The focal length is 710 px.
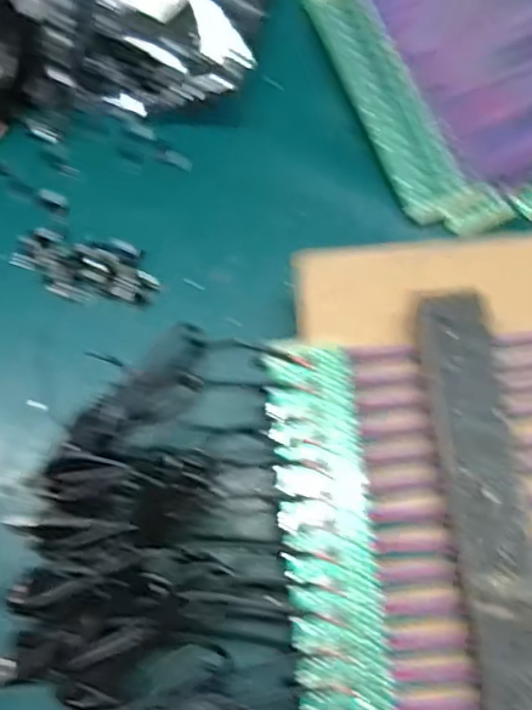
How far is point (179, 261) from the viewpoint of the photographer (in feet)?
1.25

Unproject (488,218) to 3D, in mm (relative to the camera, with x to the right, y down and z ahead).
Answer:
(115, -70, 377)

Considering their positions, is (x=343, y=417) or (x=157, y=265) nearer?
(x=343, y=417)

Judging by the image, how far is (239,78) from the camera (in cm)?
41.7

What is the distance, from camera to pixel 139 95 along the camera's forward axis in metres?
0.42

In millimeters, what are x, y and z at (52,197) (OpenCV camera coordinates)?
(-118, -87, 398)

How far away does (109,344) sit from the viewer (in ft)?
1.18

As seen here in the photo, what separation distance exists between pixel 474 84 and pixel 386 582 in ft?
0.90

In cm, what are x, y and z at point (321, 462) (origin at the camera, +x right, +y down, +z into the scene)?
(2.3, 4.5, 29.4)

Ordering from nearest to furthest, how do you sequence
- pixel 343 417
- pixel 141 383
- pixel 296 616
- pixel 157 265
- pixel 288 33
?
1. pixel 296 616
2. pixel 343 417
3. pixel 141 383
4. pixel 157 265
5. pixel 288 33

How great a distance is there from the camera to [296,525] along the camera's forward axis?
0.932ft

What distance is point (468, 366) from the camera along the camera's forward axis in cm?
29.4

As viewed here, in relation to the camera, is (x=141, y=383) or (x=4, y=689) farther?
(x=141, y=383)

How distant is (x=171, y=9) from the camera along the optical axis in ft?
1.34

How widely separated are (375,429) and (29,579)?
0.16 m

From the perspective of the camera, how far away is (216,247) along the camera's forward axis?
0.39 metres

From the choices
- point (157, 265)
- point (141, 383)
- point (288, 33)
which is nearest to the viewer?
point (141, 383)

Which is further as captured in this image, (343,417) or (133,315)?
(133,315)

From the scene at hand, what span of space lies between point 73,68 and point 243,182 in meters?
0.12

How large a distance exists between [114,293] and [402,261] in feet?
0.48

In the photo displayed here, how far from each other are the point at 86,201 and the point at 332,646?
0.27 m

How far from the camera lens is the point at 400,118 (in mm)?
396

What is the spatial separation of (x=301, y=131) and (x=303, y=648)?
27.6 centimetres
